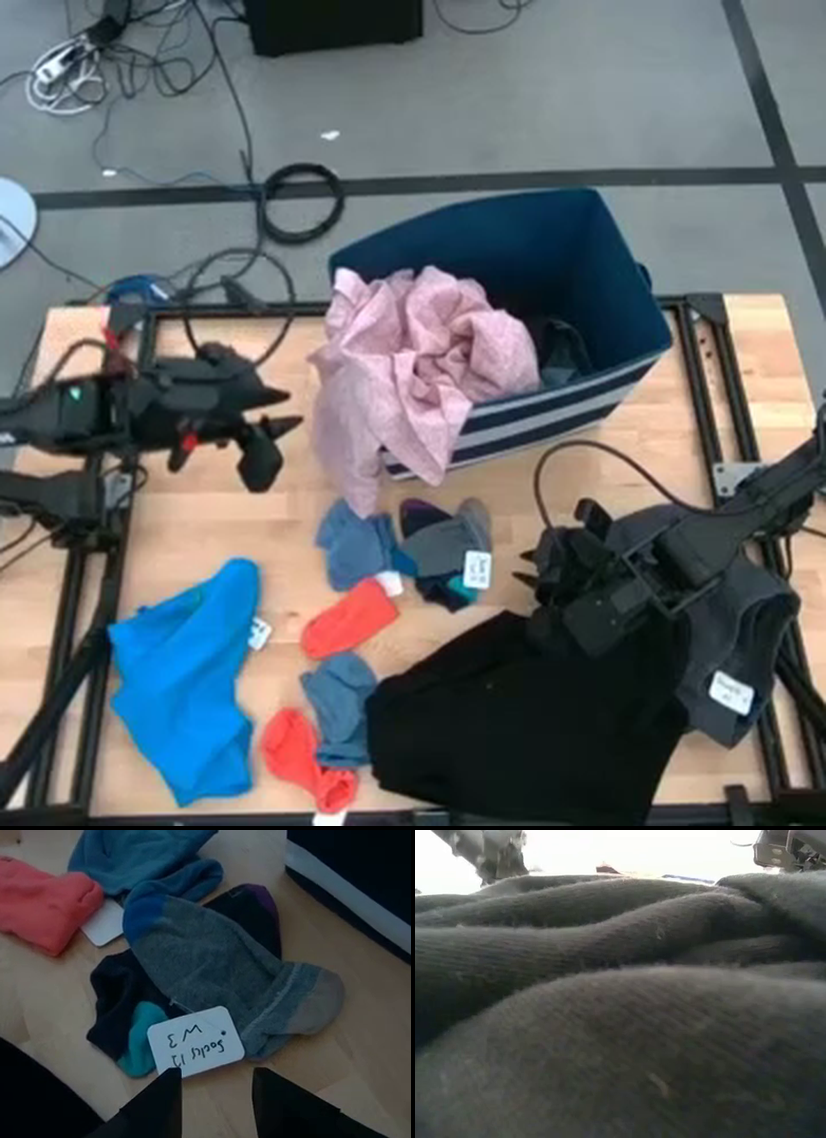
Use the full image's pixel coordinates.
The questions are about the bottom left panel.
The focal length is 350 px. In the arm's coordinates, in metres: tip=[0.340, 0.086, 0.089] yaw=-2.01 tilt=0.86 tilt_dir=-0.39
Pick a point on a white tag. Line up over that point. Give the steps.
White tag: pixel (199, 1042)
Spot straight below the gripper: (213, 1134)
Error right in the picture ≈ -0.006 m
Error up in the picture ≈ 0.049 m
Picture right, in the arm's axes = (cos(yaw), sin(yaw)) = (cos(-2.01), sin(-2.01)) = (-0.425, -0.905)
Picture up, in the arm's axes = (-sin(yaw), cos(yaw)) = (0.905, -0.425)
Move = error right × picture right + error up × picture up = -0.006 × (-0.425, -0.905) + 0.049 × (0.905, -0.425) = (0.047, -0.015) m
Goal = tip + move = (0.340, 0.086) + (0.047, -0.015) = (0.387, 0.071) m
Distance to move = √(0.047² + (-0.015)²) = 0.049 m
Lined up already (within 0.02 m)? 0.049 ≥ 0.02, so no
